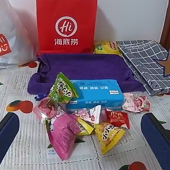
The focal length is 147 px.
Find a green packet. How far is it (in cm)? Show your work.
Location: (62, 90)
Edge pixels: (54, 81), (66, 103)
Size in the image = √((66 − 54)² + (103 − 81)²) = 25 px
Actual size ≈ 5.9 cm
Distance from the camera = focal length × actual size ÷ size in the image = 147 × 5.9 ÷ 25 = 34.7 cm
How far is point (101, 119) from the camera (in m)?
0.35
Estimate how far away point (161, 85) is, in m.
0.46
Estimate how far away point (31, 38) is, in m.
0.61
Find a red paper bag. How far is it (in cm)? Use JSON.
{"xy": [66, 25], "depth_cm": 55.4}
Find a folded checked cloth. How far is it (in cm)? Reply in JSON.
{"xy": [152, 63], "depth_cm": 60.7}
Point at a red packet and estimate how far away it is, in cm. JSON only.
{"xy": [117, 117], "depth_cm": 35.7}
